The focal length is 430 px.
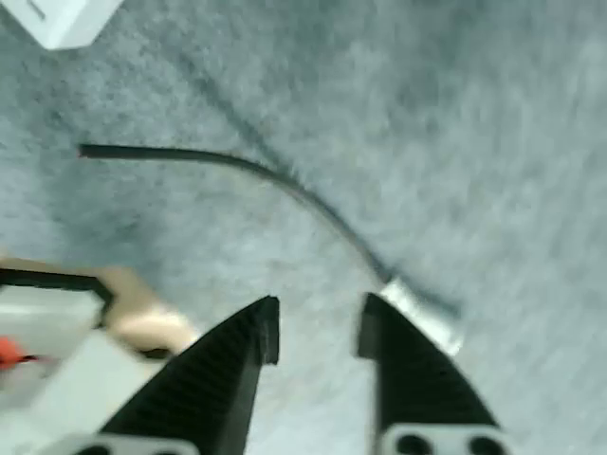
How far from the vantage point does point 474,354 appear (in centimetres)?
20.4

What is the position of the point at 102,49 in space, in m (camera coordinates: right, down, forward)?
(-0.074, -0.062, 0.150)

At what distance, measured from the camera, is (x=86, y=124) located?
0.166 m

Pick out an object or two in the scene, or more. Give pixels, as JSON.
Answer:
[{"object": "thin black cord", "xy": [285, 185]}]

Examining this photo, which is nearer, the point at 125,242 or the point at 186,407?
the point at 186,407

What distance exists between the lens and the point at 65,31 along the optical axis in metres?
0.142

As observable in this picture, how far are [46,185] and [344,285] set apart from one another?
0.136m

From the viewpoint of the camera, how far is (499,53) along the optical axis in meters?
0.133

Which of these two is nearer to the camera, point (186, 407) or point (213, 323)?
point (186, 407)

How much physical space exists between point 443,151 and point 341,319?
9.4 centimetres

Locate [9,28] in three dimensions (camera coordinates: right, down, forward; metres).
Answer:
(-0.107, -0.070, 0.150)

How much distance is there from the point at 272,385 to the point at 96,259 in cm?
11.2

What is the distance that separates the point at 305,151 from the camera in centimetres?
15.9

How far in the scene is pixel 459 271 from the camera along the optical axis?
0.179m

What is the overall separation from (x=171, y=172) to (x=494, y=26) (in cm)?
12.6

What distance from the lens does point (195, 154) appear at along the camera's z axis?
0.545 feet

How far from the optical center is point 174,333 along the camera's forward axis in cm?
22.3

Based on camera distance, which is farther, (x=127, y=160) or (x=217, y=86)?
(x=127, y=160)
